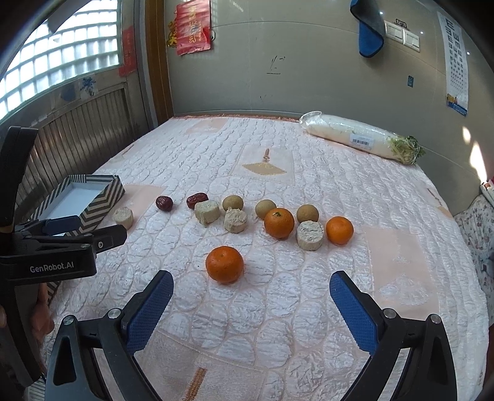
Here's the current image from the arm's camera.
Not the length, the width: how wide is the lone orange?
[a] 35 millimeters
[b] 10 millimeters
[c] 18 millimeters
Answer: [a]
which of the wrapped white radish and the lone orange does the camera see from farther away
[a] the wrapped white radish
[b] the lone orange
Answer: [a]
